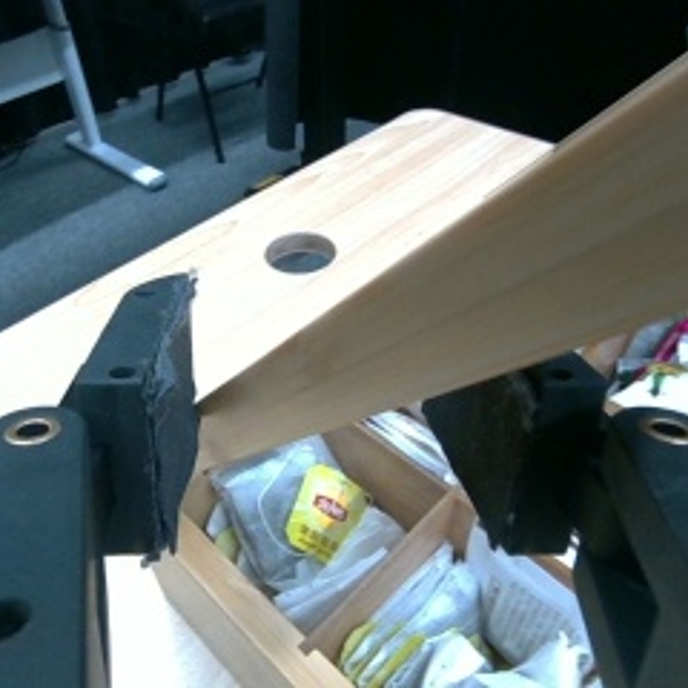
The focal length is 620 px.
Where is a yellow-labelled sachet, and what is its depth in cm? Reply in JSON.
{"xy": [331, 503], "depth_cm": 22.9}
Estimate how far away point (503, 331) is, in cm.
6.3
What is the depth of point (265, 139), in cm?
202.1
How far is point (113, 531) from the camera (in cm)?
8.5
